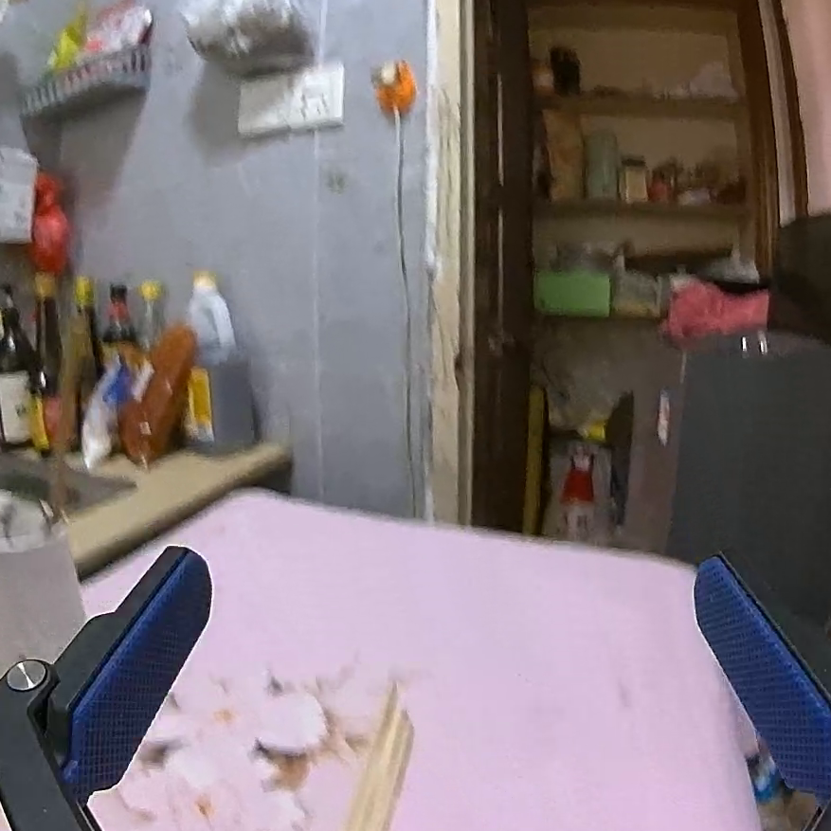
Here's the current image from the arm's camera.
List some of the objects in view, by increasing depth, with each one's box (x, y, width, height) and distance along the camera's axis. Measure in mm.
1. dark glass bottle: [31, 273, 31, 184]; 698 mm
2. brown plastic bag: [118, 324, 78, 143]; 716 mm
3. white plastic jug: [188, 271, 50, 94]; 756 mm
4. dark glass bottle: [102, 284, 37, 85]; 829 mm
5. green box: [534, 270, 78, 46]; 1817 mm

